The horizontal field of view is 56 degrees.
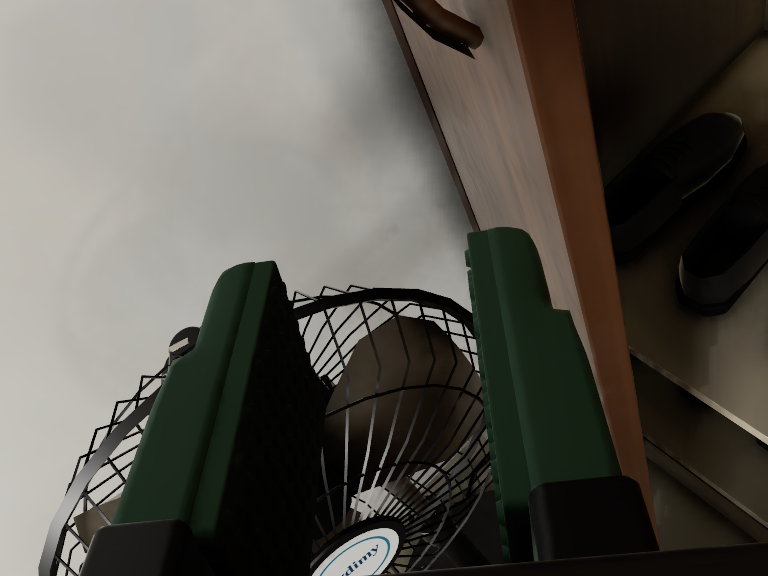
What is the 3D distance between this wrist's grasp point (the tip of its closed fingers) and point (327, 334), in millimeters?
705

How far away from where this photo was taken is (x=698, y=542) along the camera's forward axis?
1.057 metres

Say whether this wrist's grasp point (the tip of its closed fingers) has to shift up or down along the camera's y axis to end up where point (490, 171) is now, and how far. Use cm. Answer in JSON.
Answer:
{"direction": "up", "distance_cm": 7.8}

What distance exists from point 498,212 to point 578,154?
0.272m

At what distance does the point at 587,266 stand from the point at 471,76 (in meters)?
0.106

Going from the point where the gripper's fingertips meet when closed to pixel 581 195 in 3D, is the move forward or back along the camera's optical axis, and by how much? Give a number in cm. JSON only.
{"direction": "forward", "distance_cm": 12.7}

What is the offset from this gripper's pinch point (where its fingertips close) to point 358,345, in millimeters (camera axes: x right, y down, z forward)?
(-15, 25, 275)

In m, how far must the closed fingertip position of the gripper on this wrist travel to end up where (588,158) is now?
0.142

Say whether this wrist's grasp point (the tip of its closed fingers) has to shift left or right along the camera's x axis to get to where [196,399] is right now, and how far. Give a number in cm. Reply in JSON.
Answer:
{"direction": "left", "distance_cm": 2.6}

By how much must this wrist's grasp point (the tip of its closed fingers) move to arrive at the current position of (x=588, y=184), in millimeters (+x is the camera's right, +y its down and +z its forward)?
(71, -44, 123)

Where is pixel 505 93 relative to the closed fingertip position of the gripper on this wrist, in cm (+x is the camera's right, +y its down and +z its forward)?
(4.3, -7.7, 13.0)

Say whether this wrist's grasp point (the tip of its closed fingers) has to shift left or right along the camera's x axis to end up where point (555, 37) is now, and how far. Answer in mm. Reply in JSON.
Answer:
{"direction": "right", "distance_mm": 48}

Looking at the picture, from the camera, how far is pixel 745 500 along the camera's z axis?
0.976 meters

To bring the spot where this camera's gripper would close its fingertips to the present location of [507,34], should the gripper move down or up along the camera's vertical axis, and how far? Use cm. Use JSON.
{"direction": "up", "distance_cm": 8.1}

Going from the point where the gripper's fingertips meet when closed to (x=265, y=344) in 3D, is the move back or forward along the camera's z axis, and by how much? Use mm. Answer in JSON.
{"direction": "back", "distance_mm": 22}

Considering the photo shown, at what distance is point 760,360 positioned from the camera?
812mm

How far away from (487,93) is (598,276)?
90mm

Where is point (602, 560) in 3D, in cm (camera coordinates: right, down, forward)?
(1.9, 2.4, 6.3)

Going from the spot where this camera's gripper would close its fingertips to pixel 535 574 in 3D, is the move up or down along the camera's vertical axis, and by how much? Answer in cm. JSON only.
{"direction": "down", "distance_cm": 1.8}

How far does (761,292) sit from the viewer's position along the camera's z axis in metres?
0.856
